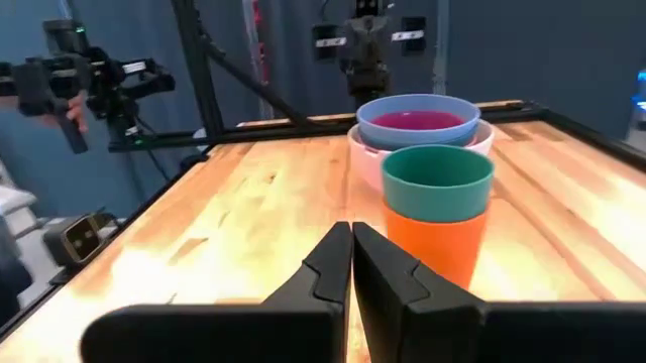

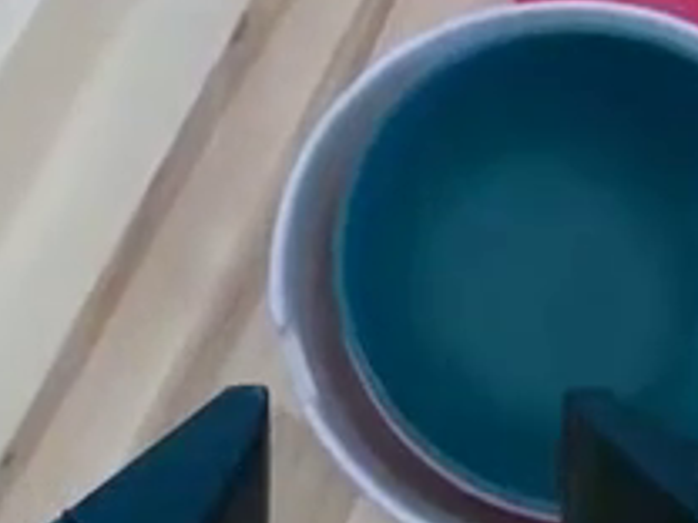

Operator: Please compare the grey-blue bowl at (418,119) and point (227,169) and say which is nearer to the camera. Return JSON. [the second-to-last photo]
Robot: {"value": "grey-blue bowl at (418,119)"}
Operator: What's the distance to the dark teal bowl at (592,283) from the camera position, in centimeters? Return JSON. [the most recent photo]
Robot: {"value_cm": 37.1}
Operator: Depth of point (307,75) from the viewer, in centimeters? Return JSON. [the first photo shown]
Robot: {"value_cm": 171.5}
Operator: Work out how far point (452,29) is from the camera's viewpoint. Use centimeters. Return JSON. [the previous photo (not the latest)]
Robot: {"value_cm": 151.8}
